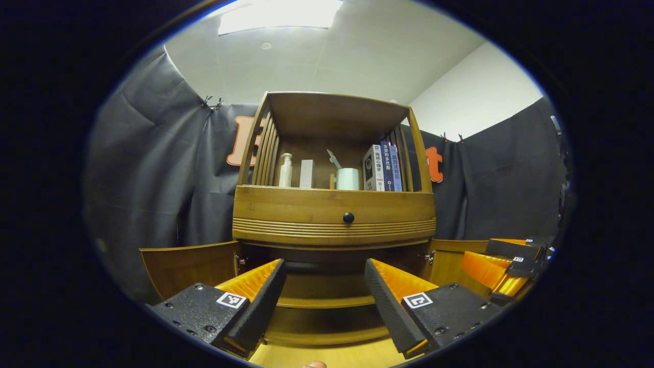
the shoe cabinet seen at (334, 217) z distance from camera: 33.8 centimetres
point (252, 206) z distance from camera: 32.6 centimetres
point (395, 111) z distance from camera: 56.4 centimetres
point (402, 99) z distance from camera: 183.6 centimetres
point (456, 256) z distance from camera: 24.7 centimetres
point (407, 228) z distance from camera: 34.5 centimetres
